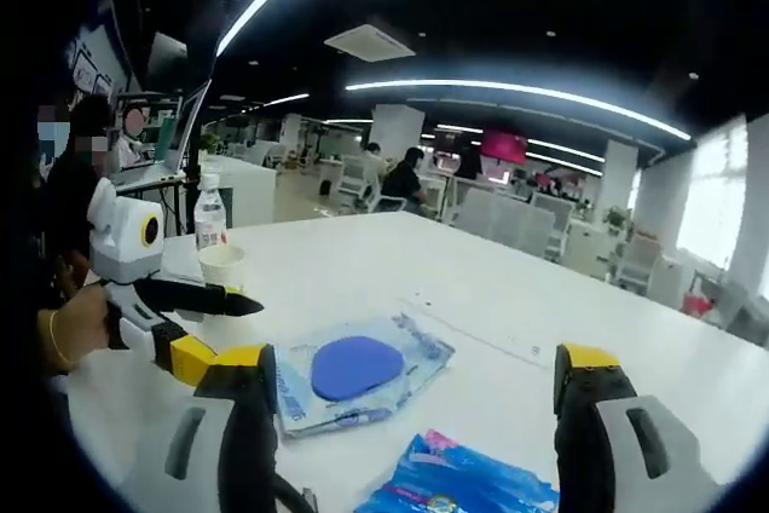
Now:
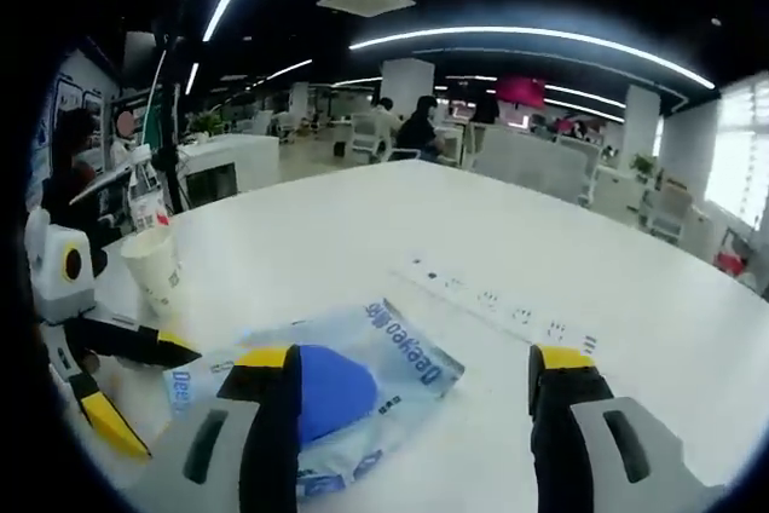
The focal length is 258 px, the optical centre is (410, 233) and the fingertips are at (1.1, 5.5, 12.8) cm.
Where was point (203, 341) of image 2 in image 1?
[271, 335]
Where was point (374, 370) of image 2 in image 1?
[402, 351]
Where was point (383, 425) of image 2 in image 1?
[408, 381]
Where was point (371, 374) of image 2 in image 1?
[401, 353]
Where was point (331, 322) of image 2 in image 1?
[369, 324]
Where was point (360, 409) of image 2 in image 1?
[395, 372]
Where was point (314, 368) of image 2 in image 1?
[365, 348]
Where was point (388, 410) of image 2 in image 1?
[411, 373]
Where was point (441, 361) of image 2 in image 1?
[442, 346]
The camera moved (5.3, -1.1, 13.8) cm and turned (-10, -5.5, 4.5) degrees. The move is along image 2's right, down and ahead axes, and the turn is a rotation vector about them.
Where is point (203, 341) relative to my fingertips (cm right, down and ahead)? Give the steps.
Same point in image 1: (271, 335)
Lens distortion: too large to triangulate
Depth ≈ 15.7 cm
Right of the camera ≈ -18.4 cm
Down from the camera ≈ 9.6 cm
Offset = (right, down, depth) − fingertips = (-18.4, 9.6, 15.7) − (1.1, 5.5, 12.8) = (-19.5, 4.1, 2.9) cm
Would the fingertips close on that exact spot? no
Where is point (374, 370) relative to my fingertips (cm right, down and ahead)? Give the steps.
Same point in image 1: (402, 351)
Lens distortion: large, but it mostly cancels out here
Without the rotation = (402, 351) rotated by (10, 5.5, -4.5) degrees = (434, 300)
Shift in y = 300 − 370 = -70 px
Pixels from centre = 300 − 233 = 67 px
Depth = (focal length × move down − pixels from centre × move ahead) ÷ shift = (258 × (-1.1) − 67 × 13.8) ÷ (-70) = (-283.8 − 924.6) ÷ (-70) = -1208.4 ÷ (-70) = 17.3 cm
Right of the camera ≈ -2.8 cm
Down from the camera ≈ 10.4 cm
Offset = (right, down, depth) − fingertips = (-2.8, 10.4, 17.3) − (1.1, 5.5, 12.8) = (-3.9, 4.9, 4.5) cm
Would the fingertips close on that exact spot? no
